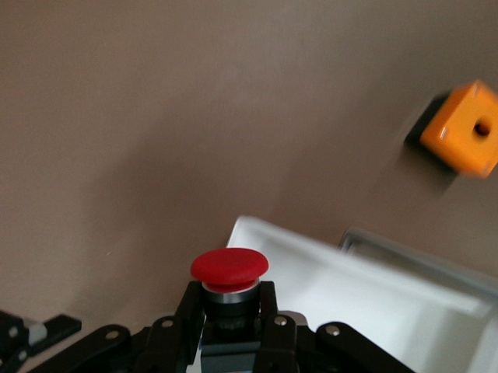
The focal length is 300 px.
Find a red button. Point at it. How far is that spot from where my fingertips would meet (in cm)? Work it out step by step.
Where the fingertips would meet: pixel (231, 297), depth ≈ 16.4 cm
Red button: pixel (227, 270), depth ≈ 14.0 cm
Ahead = object depth - fingertip depth = 14.0 - 16.4 = -2.4 cm
Right of the fingertips ≈ 0.0 cm
Down from the fingertips ≈ -2.1 cm
Total distance = √(ahead² + right² + down²) = √((-2.4)² + 0.0² + (-2.1)²) = 3.2 cm
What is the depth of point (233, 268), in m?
0.141
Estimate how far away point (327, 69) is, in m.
0.371
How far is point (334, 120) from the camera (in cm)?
37.6
